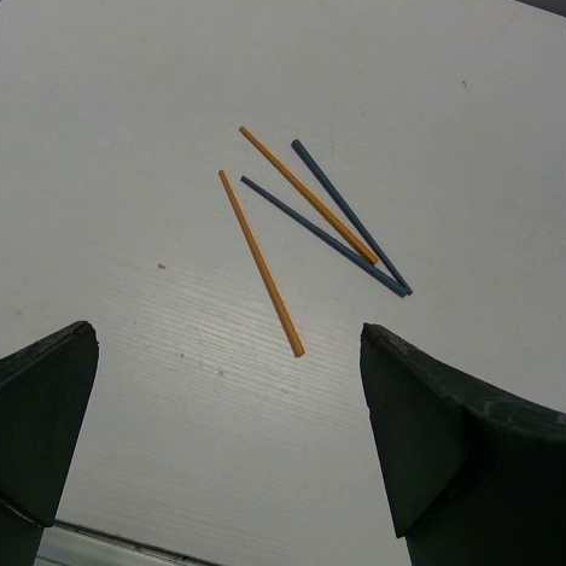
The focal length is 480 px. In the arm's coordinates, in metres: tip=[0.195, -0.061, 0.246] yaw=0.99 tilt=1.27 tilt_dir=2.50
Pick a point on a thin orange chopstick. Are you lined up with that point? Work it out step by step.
Thin orange chopstick: at (269, 283)
Spot straight below the gripper: (185, 416)
Offset right in the image ≈ 0.067 m
Offset up in the image ≈ 0.112 m
Image right, in the arm's axes = (cos(yaw), sin(yaw)) = (cos(0.99), sin(0.99)) = (0.549, 0.836)
Image up, in the arm's axes = (-sin(yaw), cos(yaw)) = (-0.836, 0.549)
Move = offset right · image right + offset up · image up = 0.067 · (0.549, 0.836) + 0.112 · (-0.836, 0.549) = (-0.057, 0.118) m
New position = tip + move = (0.195, -0.061) + (-0.057, 0.118) = (0.138, 0.057) m
Distance to move = √((-0.057)² + 0.118²) = 0.131 m
Lined up (within 0.02 m)? 0.131 ≥ 0.02, so no
